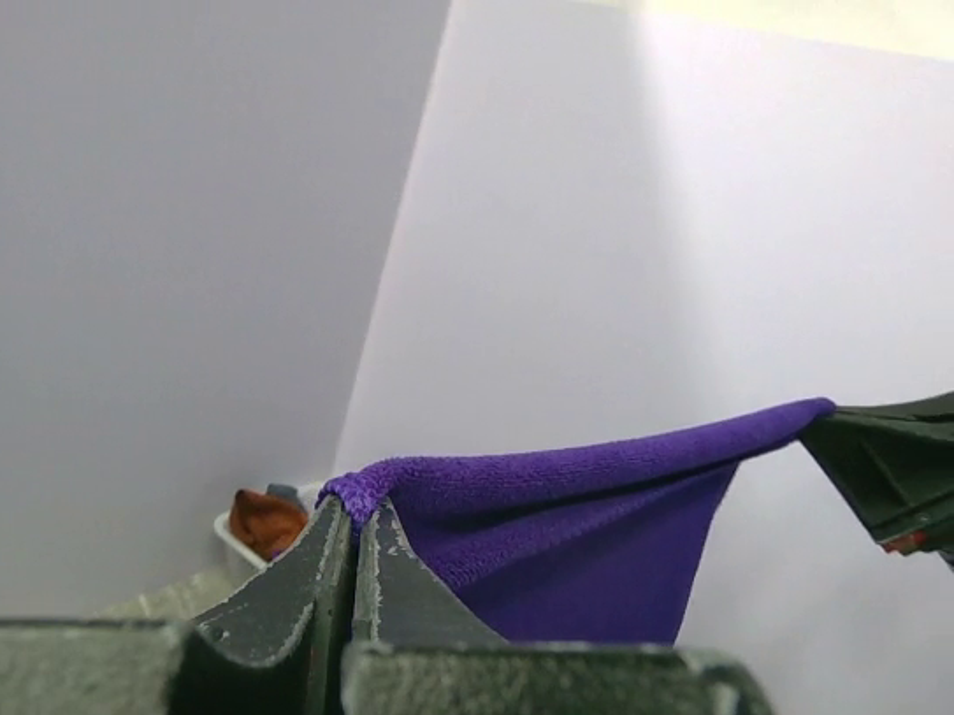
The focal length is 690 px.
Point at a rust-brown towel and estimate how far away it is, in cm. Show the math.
Pixel: (264, 522)
Edges: (245, 542), (280, 499)
Apparent size = √((280 - 245)² + (542 - 499)²) = 55 px
Real size ≈ 7.9 cm
Depth = focal length × real size / apparent size = 690 × 7.9 / 55 = 99.1 cm
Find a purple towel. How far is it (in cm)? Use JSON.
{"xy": [542, 557], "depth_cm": 21.6}
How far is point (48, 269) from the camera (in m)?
0.665
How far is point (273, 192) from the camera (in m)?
0.828
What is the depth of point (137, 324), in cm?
76.8
